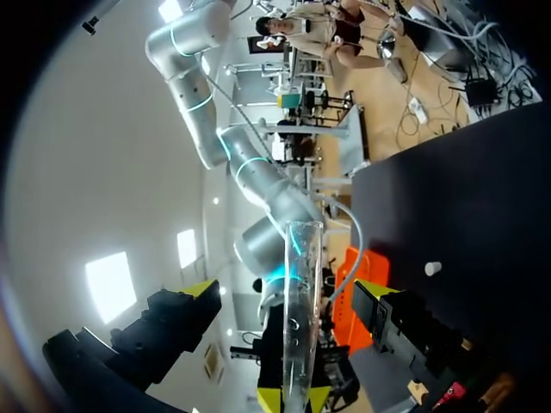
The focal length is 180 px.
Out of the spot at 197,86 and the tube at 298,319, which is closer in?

The tube at 298,319

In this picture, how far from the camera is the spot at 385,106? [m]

1.33 m

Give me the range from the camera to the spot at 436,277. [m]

0.22 m

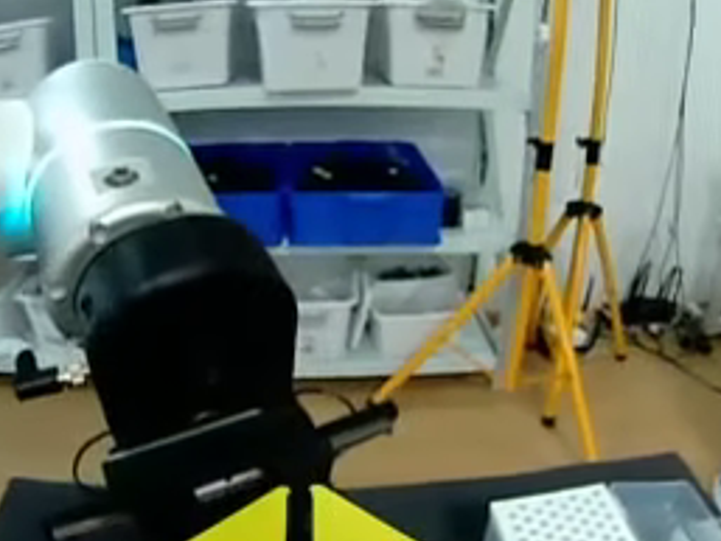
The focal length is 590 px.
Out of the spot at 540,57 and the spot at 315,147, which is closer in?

The spot at 540,57

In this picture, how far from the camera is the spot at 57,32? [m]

1.42 m

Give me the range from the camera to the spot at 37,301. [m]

1.67 m

